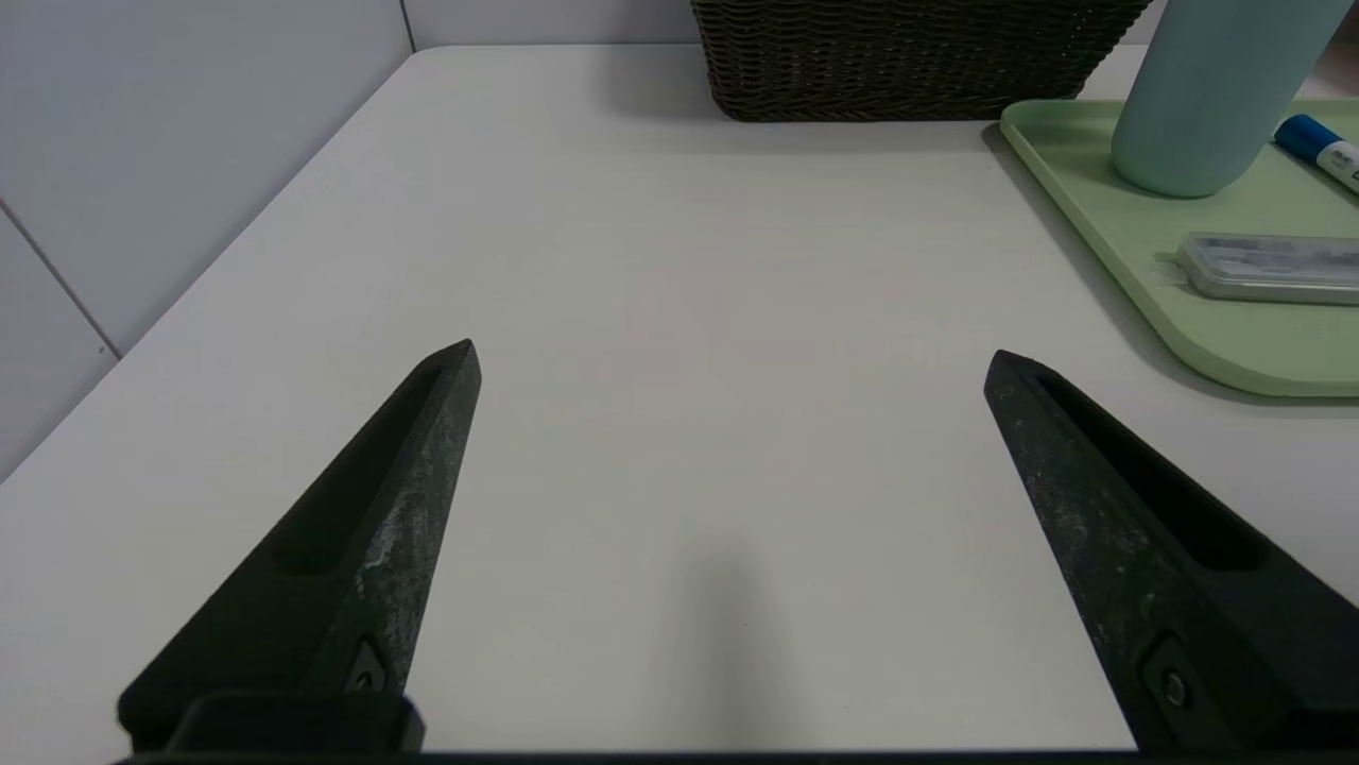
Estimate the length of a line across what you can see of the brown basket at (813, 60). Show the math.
True span ~ 23.7 cm
Edges: (707, 60), (1101, 60)
Span in pixels = 1101 - 707 = 394 px
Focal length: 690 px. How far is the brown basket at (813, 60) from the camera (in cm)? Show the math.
Distance from the camera = focal length * true span / span in pixels = 690 * 23.7 / 394 = 41.5 cm
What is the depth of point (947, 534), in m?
0.21
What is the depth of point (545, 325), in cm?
29.3
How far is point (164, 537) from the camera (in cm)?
21.5
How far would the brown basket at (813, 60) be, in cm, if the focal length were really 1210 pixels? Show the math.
Distance from the camera = focal length * true span / span in pixels = 1210 * 23.7 / 394 = 72.8 cm
